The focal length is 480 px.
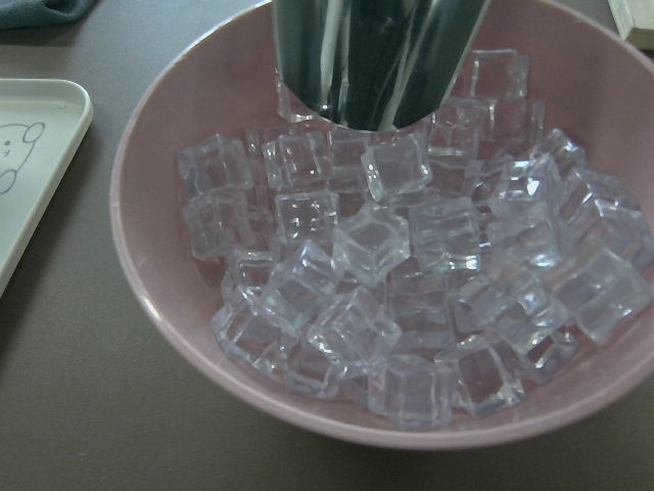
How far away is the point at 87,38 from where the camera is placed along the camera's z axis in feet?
1.198

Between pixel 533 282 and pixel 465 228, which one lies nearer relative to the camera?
pixel 533 282

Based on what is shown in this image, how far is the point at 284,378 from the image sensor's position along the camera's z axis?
0.175 m

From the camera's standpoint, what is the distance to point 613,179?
19.1 centimetres

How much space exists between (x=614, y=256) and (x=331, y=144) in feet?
0.393

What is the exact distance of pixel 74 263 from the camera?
10.25 inches

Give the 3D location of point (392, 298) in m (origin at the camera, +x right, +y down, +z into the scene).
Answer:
(0.025, 0.019, 0.183)

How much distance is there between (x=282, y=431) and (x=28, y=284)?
16.0 centimetres

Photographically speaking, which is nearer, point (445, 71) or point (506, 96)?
point (445, 71)

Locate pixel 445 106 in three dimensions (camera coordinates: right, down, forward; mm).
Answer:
(55, -66, 221)

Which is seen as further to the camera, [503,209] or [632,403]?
[632,403]

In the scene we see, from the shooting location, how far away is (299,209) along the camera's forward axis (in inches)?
8.04

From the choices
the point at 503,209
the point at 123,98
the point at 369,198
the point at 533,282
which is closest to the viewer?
the point at 533,282

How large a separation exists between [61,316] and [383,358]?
0.173 m

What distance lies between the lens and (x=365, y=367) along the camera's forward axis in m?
0.170

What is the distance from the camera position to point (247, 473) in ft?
0.660

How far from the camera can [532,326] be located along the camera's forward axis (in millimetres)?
158

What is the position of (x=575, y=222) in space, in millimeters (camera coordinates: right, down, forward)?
(92, -10, 176)

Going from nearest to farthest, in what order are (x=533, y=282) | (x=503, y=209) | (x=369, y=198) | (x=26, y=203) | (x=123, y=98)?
(x=533, y=282) < (x=503, y=209) < (x=369, y=198) < (x=26, y=203) < (x=123, y=98)

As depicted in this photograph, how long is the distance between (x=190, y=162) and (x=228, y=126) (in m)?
0.030

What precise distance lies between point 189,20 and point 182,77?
210 mm

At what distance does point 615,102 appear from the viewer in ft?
0.620

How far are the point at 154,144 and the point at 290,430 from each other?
0.133 m
